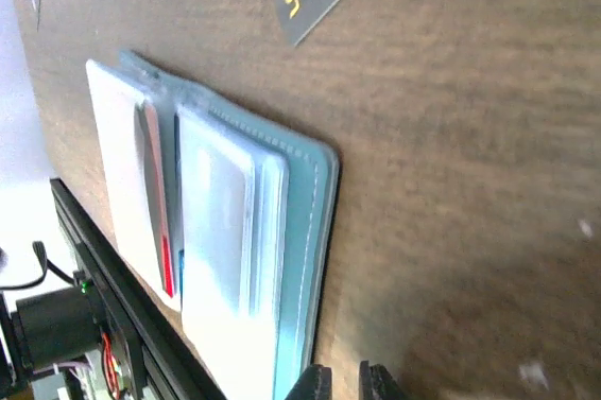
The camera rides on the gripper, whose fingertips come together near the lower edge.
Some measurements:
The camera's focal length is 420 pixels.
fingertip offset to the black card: left 1.0 cm, up 8.0 cm, forward 3.2 cm
